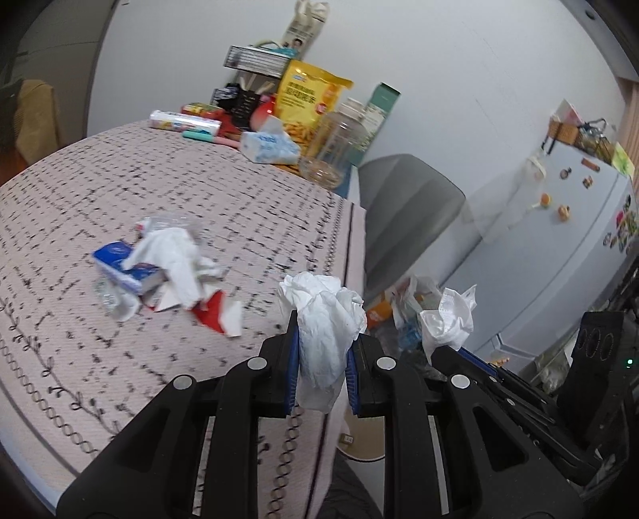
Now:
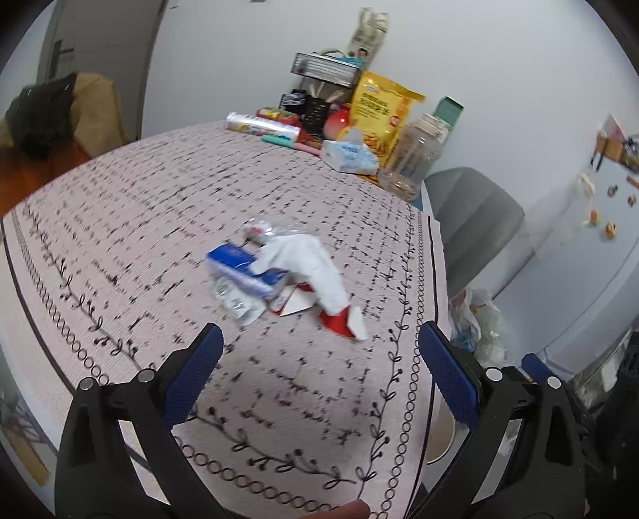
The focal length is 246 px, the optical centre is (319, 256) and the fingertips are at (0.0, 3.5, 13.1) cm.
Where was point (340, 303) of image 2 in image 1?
[191, 296]
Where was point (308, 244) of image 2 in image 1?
[173, 237]
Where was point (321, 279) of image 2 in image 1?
[179, 272]
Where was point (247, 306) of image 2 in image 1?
[116, 302]
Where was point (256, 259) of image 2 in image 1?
[130, 255]
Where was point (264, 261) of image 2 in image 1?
[133, 256]
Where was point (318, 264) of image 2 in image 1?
[179, 257]
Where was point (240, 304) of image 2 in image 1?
[111, 300]
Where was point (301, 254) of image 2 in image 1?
[164, 247]
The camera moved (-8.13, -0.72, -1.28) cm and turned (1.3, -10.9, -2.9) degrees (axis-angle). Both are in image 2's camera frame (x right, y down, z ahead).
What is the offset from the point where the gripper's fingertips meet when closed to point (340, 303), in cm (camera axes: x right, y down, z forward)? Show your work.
Same point in image 1: (191, 296)
Lens distortion: too large to triangulate
Depth ≈ 19.3 cm
Right of the camera = (x - centre x) · depth / focal length = (340 - 319) · 19.3 / 246 = 1.6 cm
Down from the camera = (y - centre y) · depth / focal length = (303 - 256) · 19.3 / 246 = 3.7 cm
From the fingertips = (right, down, depth) - fingertips = (1.6, 3.7, 19.3) - (0.0, 3.5, 13.1) = (1.6, 0.2, 6.2) cm
Between the fingers? no
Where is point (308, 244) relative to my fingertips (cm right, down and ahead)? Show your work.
Same point in image 1: (173, 237)
Lens distortion: too large to triangulate
Depth ≈ 22.2 cm
Right of the camera = (x - centre x) · depth / focal length = (308 - 319) · 22.2 / 246 = -1.0 cm
Down from the camera = (y - centre y) · depth / focal length = (244 - 256) · 22.2 / 246 = -1.1 cm
From the fingertips = (right, down, depth) - fingertips = (-1.0, -1.1, 22.2) - (0.0, 3.5, 13.1) = (-1.0, -4.6, 9.1) cm
Between the fingers? no
